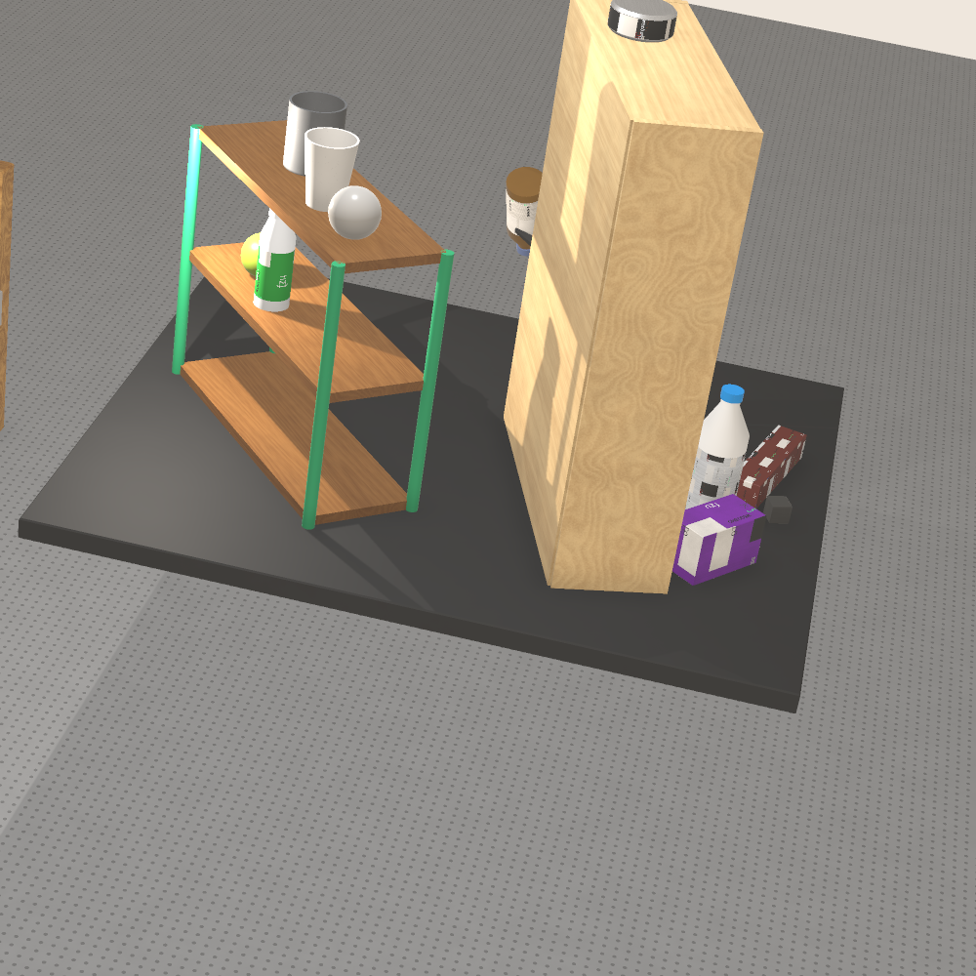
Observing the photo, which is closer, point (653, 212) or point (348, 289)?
point (653, 212)

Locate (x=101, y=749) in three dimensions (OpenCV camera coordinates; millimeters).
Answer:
(-625, 421, 3774)

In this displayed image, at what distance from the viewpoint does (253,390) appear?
3312mm

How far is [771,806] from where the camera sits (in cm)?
388.8

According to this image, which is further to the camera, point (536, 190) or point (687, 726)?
point (687, 726)

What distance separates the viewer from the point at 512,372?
3.324 metres

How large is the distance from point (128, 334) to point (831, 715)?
1.801 m

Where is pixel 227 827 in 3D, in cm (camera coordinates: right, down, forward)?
(-40.6, 52.9, 364.8)

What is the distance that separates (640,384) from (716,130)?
1.104ft

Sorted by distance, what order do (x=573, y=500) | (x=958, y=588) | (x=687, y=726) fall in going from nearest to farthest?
(x=573, y=500)
(x=687, y=726)
(x=958, y=588)

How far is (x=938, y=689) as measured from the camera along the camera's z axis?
4.265 meters

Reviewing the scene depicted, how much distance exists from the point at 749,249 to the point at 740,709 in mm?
2042

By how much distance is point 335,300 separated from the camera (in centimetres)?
287.2

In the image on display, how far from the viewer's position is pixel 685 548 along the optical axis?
9.972 feet

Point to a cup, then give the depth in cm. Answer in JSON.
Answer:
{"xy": [328, 164], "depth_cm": 294.5}

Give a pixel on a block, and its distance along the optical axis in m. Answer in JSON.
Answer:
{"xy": [777, 509], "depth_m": 3.206}

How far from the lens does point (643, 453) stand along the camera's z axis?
9.540 ft

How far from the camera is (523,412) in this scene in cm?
322.6

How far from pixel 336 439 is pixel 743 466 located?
569 millimetres
